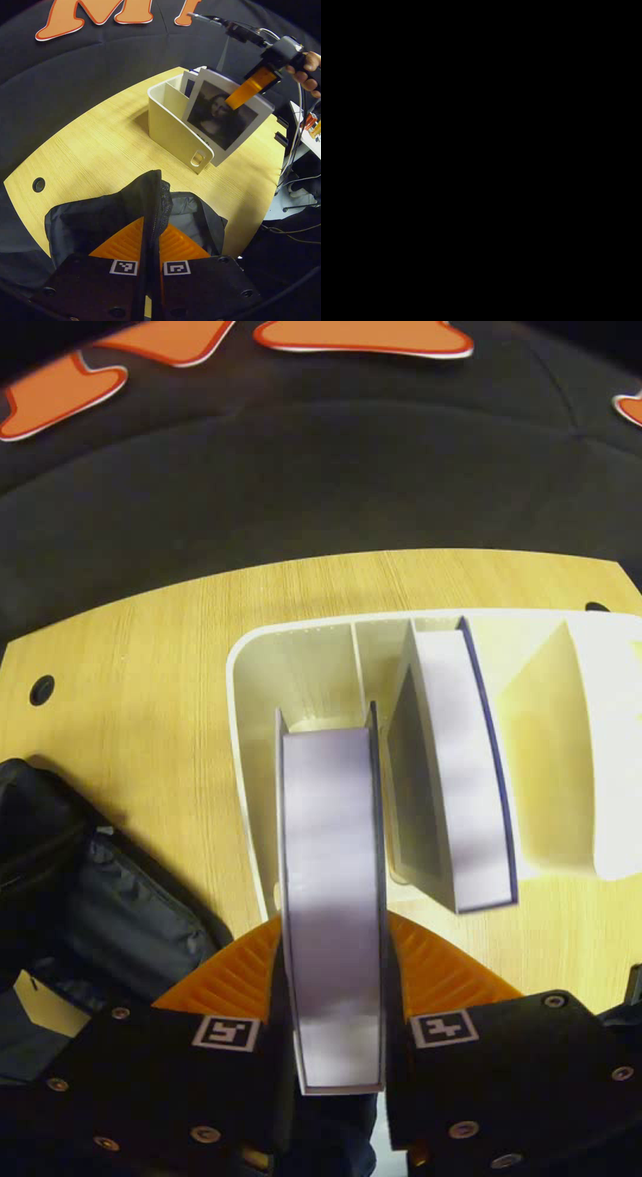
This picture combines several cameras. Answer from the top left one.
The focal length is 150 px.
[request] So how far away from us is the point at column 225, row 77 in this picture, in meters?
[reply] 0.21 meters
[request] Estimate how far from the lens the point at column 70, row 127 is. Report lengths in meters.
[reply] 0.48 meters
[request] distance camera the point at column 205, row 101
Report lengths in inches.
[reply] 11 inches
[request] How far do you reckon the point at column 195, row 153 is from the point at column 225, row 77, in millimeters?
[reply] 227 millimeters
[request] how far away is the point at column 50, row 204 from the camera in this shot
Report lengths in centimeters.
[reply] 34 centimeters
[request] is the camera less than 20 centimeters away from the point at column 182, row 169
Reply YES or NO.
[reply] NO
